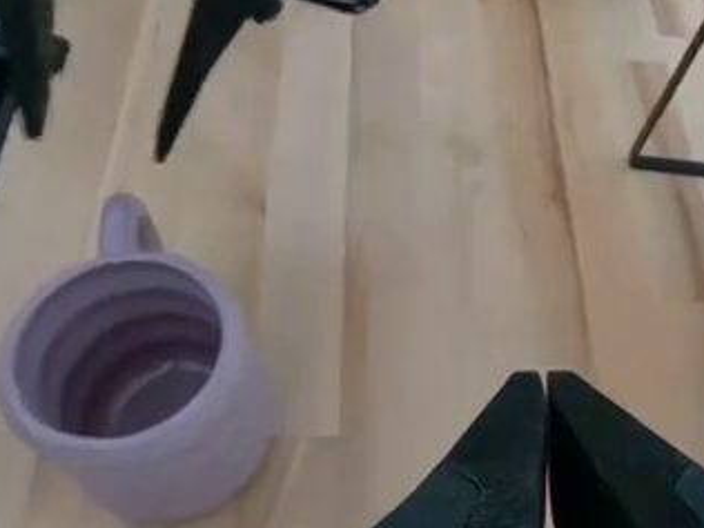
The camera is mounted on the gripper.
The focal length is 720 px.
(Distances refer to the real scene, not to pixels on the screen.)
* **spatial distance the spot at pixel (170,284) to the spot at pixel (43,346):** 2 inches
* **the spot at pixel (170,284) depth:** 12 inches
* **front-most of the spot at pixel (286,47), the spot at pixel (12,3):** the spot at pixel (12,3)
* **line length the spot at pixel (417,399) to the spot at pixel (564,27):** 12 inches
